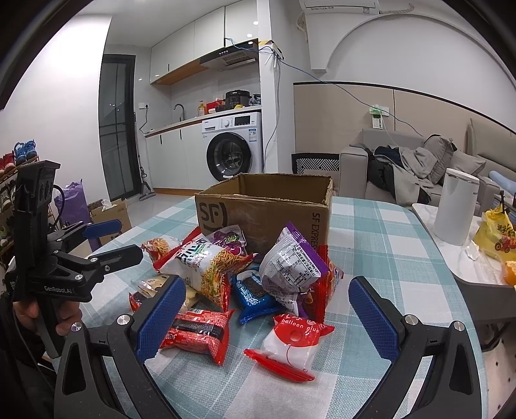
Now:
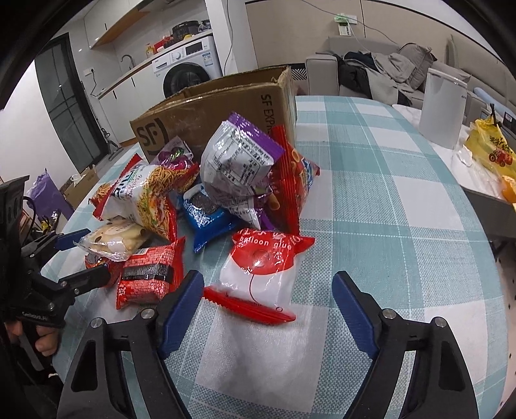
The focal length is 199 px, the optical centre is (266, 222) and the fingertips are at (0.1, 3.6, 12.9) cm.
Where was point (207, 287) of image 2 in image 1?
[250, 350]
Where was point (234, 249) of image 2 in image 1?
[277, 327]
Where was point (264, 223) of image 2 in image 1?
[301, 312]
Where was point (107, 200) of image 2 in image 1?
[170, 259]
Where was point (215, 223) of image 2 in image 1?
[261, 305]
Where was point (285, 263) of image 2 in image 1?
[313, 341]
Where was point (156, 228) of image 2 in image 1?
[214, 297]
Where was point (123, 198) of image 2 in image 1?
[189, 264]
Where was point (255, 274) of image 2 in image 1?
[292, 345]
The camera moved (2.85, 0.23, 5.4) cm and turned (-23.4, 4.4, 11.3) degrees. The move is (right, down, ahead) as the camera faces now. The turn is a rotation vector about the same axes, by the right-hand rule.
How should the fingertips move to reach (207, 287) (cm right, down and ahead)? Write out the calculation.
Match in image 1: (250, 350)
Lens distortion: too large to triangulate
Depth by eye ~ 11.9 cm
Right of the camera ~ -3.8 cm
Down from the camera ~ 4.2 cm
From the fingertips = (right, down, depth) - fingertips = (-3.8, 4.2, 11.9) - (0.1, 3.6, 12.9) = (-3.9, 0.6, -1.0) cm
Would the fingertips close on that exact spot? maybe
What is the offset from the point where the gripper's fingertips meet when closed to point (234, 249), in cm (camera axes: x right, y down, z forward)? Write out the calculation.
Match in image 1: (277, 327)
Lens distortion: too large to triangulate
Depth by eye ~ 12.8 cm
Right of the camera = (x - centre x) * depth / focal length = (234 - 266) * 12.8 / 199 = -2.1 cm
Down from the camera = (y - centre y) * depth / focal length = (249 - 222) * 12.8 / 199 = 1.7 cm
From the fingertips = (right, down, depth) - fingertips = (-2.1, 1.7, 12.8) - (0.1, 3.6, 12.9) = (-2.2, -1.9, -0.1) cm
Would the fingertips close on that exact spot? no
